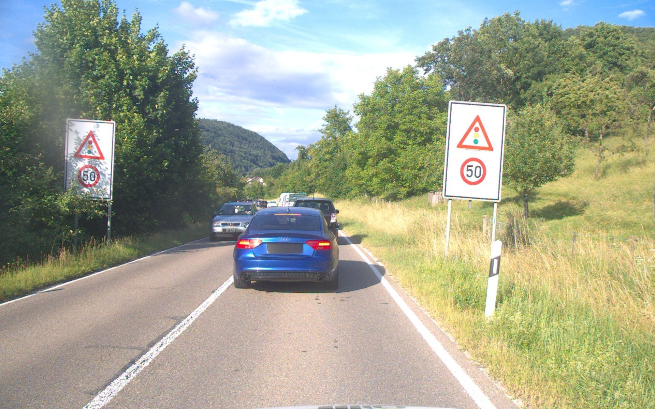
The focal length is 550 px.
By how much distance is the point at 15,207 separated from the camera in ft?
43.6

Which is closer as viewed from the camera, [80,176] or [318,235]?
[318,235]

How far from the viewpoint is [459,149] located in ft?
39.0

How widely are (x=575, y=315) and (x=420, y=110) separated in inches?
1688

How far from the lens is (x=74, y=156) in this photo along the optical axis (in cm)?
1452

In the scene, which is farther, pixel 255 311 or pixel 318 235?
pixel 318 235

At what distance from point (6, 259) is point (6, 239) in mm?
449

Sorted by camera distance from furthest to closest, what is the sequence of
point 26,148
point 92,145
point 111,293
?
point 26,148, point 92,145, point 111,293

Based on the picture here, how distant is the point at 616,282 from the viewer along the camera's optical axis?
9840 mm

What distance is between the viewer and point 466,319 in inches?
270

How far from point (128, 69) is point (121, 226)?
5483mm

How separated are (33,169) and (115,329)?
11.7 meters

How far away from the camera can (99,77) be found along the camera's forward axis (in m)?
19.5

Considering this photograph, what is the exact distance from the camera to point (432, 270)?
1111 centimetres

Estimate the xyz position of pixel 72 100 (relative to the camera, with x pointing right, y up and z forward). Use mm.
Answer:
(-8421, 3123, 17841)

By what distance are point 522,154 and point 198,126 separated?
13.1m

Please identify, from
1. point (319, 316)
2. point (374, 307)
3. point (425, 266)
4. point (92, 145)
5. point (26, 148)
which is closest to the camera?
point (319, 316)

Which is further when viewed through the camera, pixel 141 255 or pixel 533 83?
pixel 533 83

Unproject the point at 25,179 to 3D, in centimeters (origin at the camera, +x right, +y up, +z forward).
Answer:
(-909, 61, 1627)

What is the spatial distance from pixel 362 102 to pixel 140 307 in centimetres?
4447

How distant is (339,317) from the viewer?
748 cm

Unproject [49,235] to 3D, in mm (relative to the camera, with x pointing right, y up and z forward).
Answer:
(-6732, -770, 13100)

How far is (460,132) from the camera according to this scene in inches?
467
